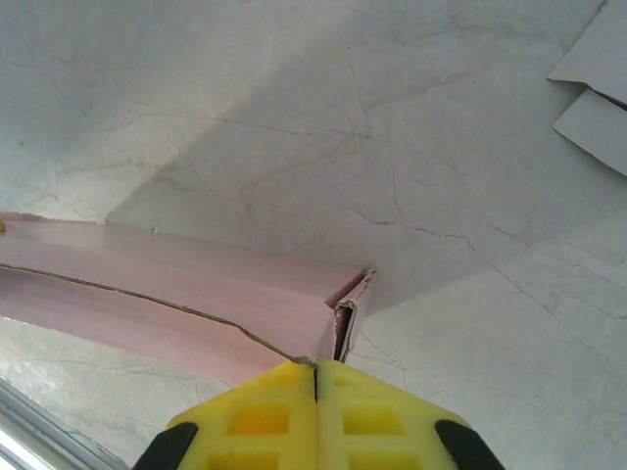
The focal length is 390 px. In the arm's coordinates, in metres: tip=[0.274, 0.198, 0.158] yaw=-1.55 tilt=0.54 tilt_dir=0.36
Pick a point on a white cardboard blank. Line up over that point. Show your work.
White cardboard blank: at (593, 122)
Where the gripper would land: (359, 305)
Error right in the image ≈ 0.125 m
Error up in the image ≈ 0.098 m
Image right, in the arm's axes = (cos(yaw), sin(yaw)) = (cos(-1.55), sin(-1.55)) = (0.021, -1.000)
Image up, in the arm's axes = (-sin(yaw), cos(yaw)) = (1.000, 0.021)
Move = error right × image right + error up × image up = 0.125 × (0.021, -1.000) + 0.098 × (1.000, 0.021) = (0.101, -0.123) m
Goal = tip + move = (0.274, 0.198) + (0.101, -0.123) = (0.375, 0.075) m
Length of the move = √(0.101² + (-0.123)²) = 0.159 m
Lined up to begin with (within 0.02 m)? 0.159 ≥ 0.02, so no
